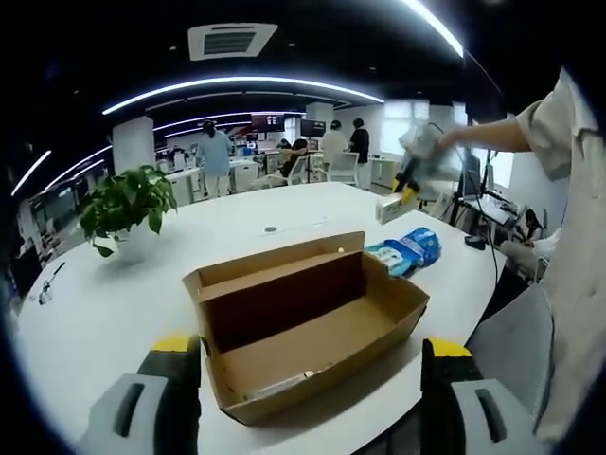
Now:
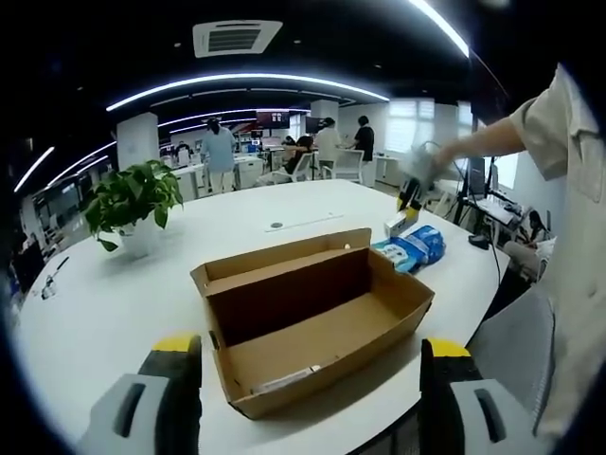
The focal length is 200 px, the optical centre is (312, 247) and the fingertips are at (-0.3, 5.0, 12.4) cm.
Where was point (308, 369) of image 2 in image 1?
[301, 375]
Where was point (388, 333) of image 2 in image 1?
[383, 337]
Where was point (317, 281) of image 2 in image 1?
[310, 285]
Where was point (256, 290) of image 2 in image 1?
[249, 296]
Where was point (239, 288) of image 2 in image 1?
[232, 294]
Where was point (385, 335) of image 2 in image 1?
[380, 339]
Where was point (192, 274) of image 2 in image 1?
[185, 280]
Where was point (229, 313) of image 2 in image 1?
[222, 319]
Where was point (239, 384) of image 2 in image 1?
[232, 390]
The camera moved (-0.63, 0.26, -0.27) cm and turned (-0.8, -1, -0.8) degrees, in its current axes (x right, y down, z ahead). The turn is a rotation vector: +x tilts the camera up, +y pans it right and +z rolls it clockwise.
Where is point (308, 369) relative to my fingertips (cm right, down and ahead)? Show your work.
Same point in image 1: (301, 375)
Lens distortion: too large to triangulate
Estimated depth ≈ 21.4 cm
Right of the camera ≈ -0.5 cm
Down from the camera ≈ 15.1 cm
From the fingertips = (right, down, depth) − fingertips = (-0.5, 15.1, 21.4) − (-0.3, 5.0, 12.4) = (-0.2, 10.1, 9.0) cm
Between the fingers? no
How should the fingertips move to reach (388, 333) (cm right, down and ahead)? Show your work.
Same point in image 1: (383, 337)
Lens distortion: too large to triangulate
Estimated depth ≈ 20.3 cm
Right of the camera ≈ 8.8 cm
Down from the camera ≈ 9.8 cm
From the fingertips = (right, down, depth) − fingertips = (8.8, 9.8, 20.3) − (-0.3, 5.0, 12.4) = (9.1, 4.8, 7.9) cm
Between the fingers? no
